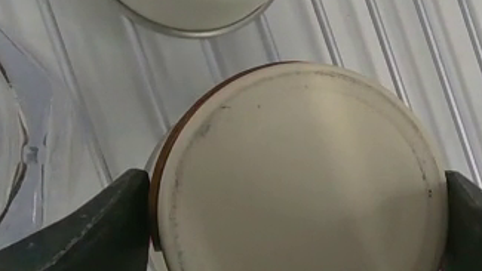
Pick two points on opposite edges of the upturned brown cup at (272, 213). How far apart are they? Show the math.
True size ~ 6.4 cm
Opposite edges: (152, 213), (447, 213)
Apparent size = 447 - 152 = 295 px
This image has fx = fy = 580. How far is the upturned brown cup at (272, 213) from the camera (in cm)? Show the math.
Depth = focal length * true size / apparent size = 580 * 6.4 / 295 = 12.6 cm
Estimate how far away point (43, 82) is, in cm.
22.4
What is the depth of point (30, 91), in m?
0.222
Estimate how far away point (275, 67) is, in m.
0.129
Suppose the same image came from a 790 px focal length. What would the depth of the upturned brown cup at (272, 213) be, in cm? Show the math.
Depth = focal length * true size / apparent size = 790 * 6.4 / 295 = 17.1 cm
